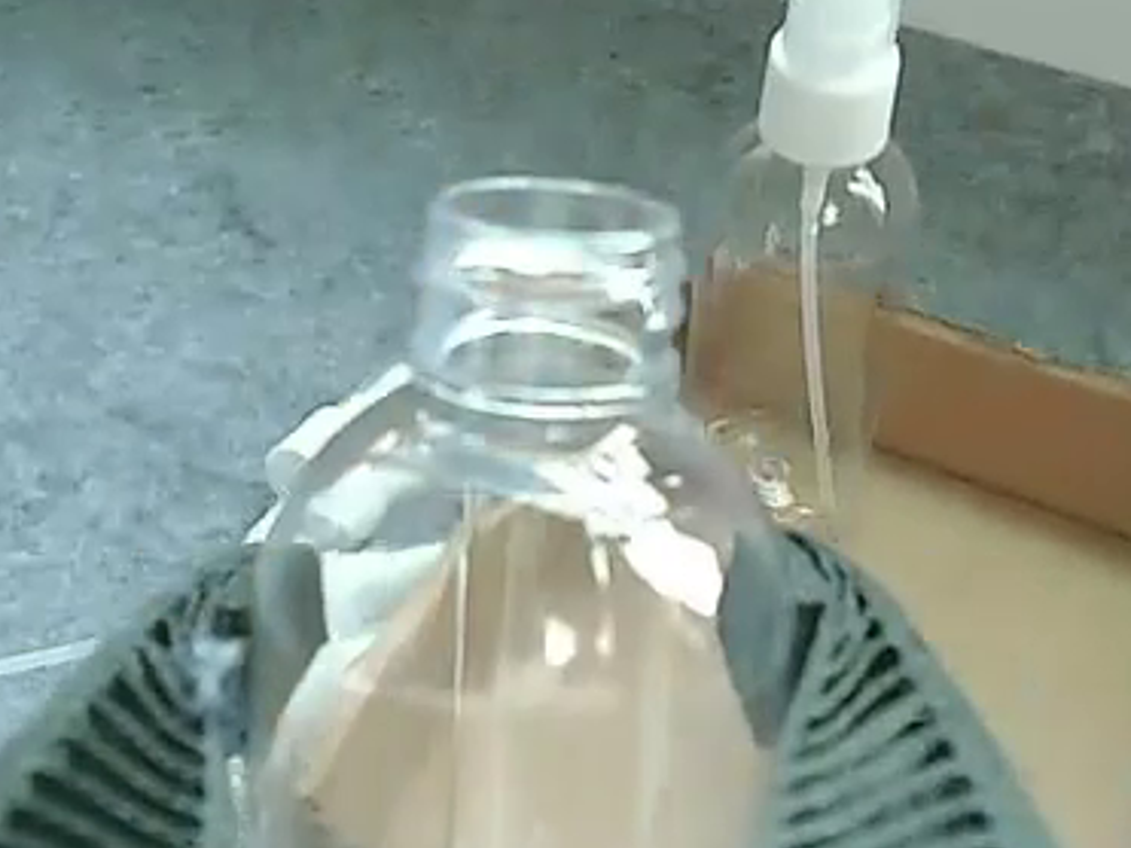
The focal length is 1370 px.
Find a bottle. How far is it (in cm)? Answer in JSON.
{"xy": [821, 208], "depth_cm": 24.4}
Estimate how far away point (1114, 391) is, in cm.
28.3
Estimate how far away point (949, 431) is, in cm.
30.8
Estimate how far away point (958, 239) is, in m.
0.379
